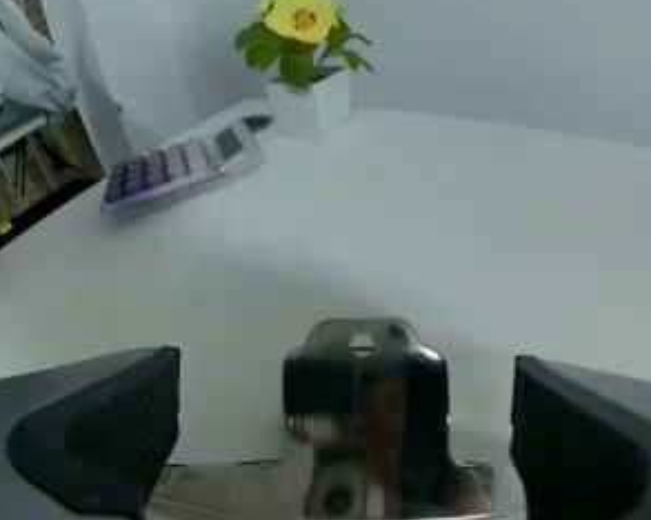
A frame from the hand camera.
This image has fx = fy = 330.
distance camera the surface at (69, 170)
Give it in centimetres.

Approximately 223.2 cm

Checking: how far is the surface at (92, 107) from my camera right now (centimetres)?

Approximately 74.6 cm

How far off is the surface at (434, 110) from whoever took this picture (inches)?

Approximately 17.8 in

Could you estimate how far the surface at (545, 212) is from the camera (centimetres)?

Approximately 21.7 cm

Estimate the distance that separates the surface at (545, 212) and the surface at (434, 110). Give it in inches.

Approximately 11.9 in

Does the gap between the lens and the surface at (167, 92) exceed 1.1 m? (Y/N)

N

